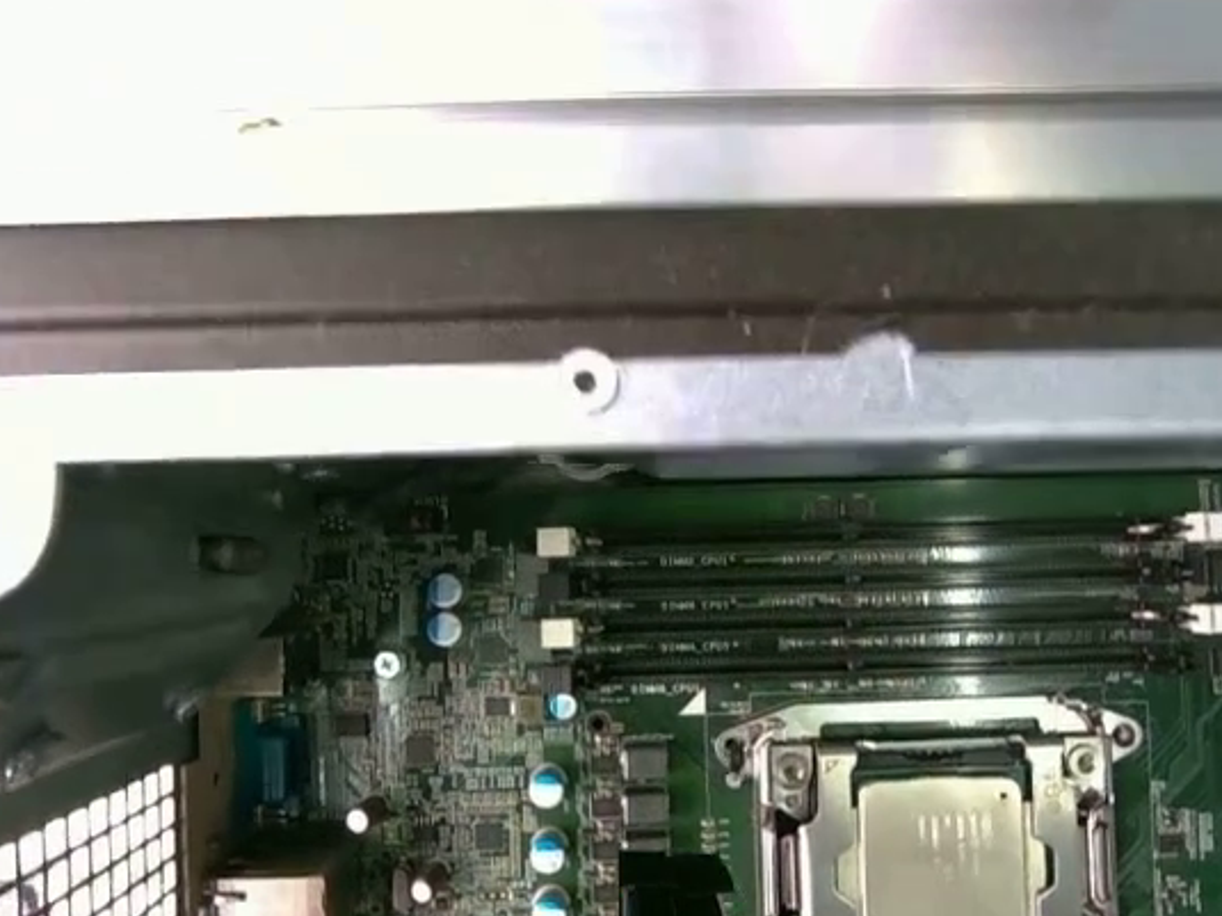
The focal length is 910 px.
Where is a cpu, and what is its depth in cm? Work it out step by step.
Location: (946, 848)
Edges: (857, 870), (1028, 870)
Apparent size = 1028 - 857 = 171 px
True size ~ 4.0 cm
Depth = focal length * true size / apparent size = 910 * 4.0 / 171 = 21.3 cm
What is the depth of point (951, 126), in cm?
24.9
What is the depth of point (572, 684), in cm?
20.1
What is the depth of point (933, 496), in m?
0.22
